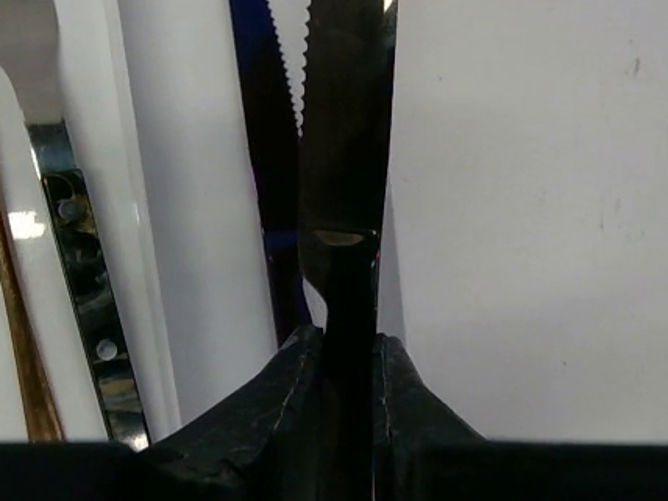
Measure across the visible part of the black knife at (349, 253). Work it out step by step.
Real size ≈ 1.8 cm
Opposite edges: (302, 251), (378, 255)
Apparent size = √((378 - 302)² + (255 - 251)²) = 76 px
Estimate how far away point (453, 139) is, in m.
0.26
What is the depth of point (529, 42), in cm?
26.9
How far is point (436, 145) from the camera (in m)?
0.26
